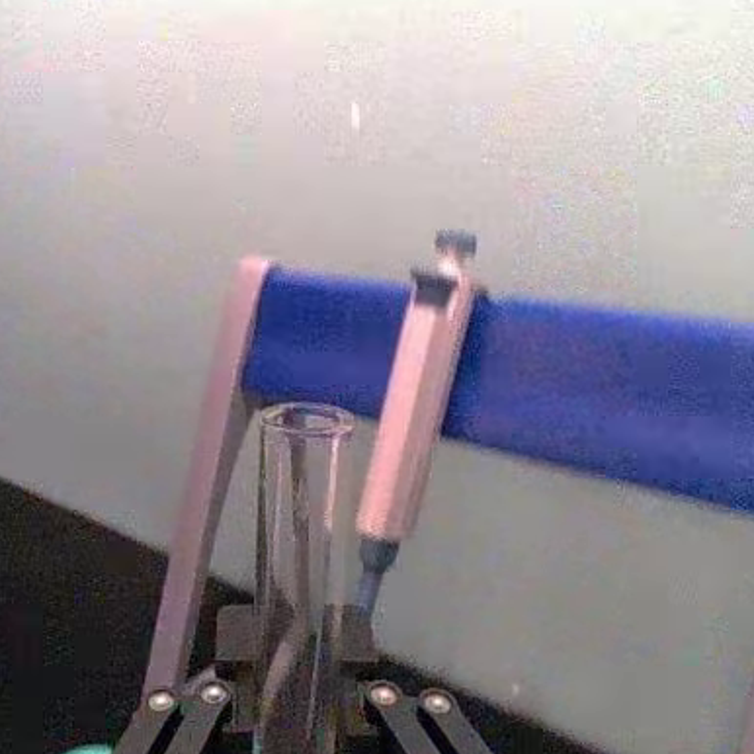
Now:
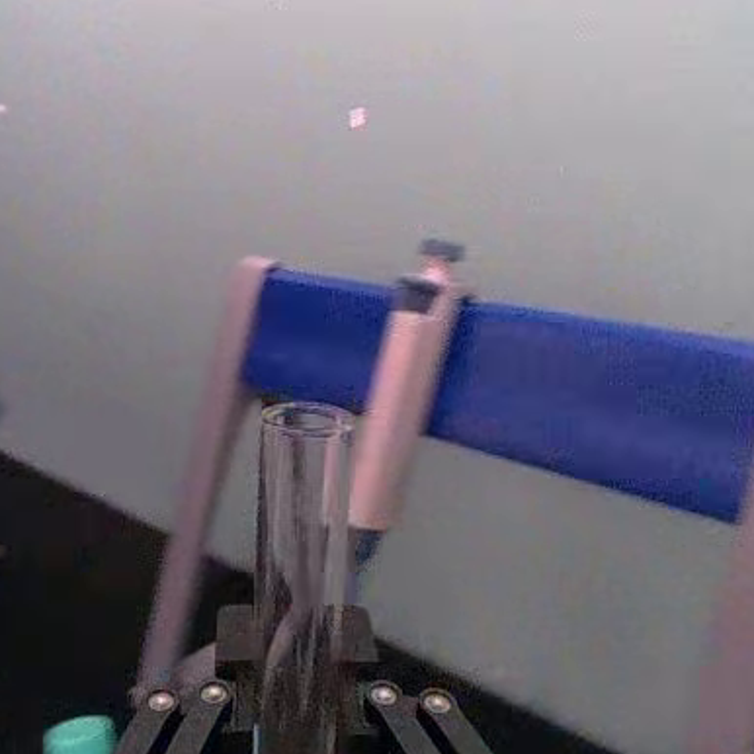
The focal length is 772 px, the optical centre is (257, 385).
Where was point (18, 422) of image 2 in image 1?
[6, 442]
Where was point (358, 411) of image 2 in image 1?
[363, 411]
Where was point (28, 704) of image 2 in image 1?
[22, 735]
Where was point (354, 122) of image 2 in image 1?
[353, 121]
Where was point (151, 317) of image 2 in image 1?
[142, 328]
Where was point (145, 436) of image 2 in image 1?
[138, 451]
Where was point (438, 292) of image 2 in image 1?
[452, 286]
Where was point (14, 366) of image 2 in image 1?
[0, 383]
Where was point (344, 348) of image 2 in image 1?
[351, 349]
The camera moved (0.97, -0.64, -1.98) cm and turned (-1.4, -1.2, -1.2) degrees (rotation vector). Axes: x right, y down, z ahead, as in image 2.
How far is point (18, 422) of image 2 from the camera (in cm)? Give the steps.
In image 1: (6, 442)
Lens distortion: small
Corrected for the turn = (6, 442) rotated by (1.4, 1.2, 1.2) degrees = (23, 418)
Disparity in x = 23 − 18 = 5 px, too small to triangulate
Depth by eye ≈ 84.8 cm
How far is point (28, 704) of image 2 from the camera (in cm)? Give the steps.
In image 1: (22, 735)
Lens distortion: small
Corrected for the turn = (22, 735) rotated by (1.4, 1.2, 1.2) degrees = (35, 706)
Disparity in x = 35 − 28 = 7 px, too small to triangulate
Depth by eye ≈ 46.3 cm
